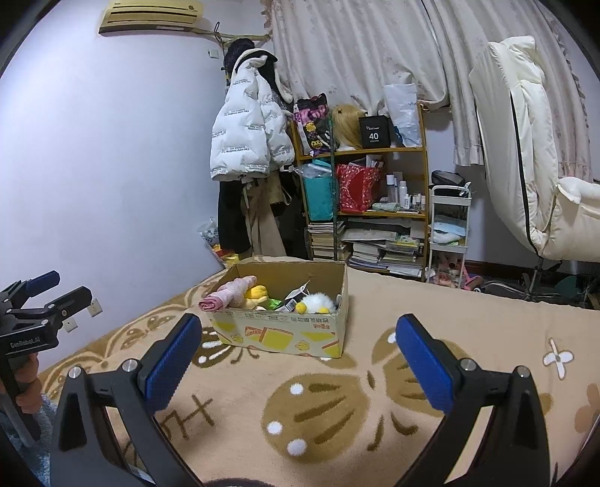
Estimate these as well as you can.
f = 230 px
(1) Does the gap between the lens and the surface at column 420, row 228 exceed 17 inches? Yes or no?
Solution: yes
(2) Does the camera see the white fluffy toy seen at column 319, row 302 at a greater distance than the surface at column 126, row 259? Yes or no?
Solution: no
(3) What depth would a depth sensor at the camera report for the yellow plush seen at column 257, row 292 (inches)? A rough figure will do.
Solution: 17 inches
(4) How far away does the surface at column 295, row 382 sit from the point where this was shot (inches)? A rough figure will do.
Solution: 13 inches
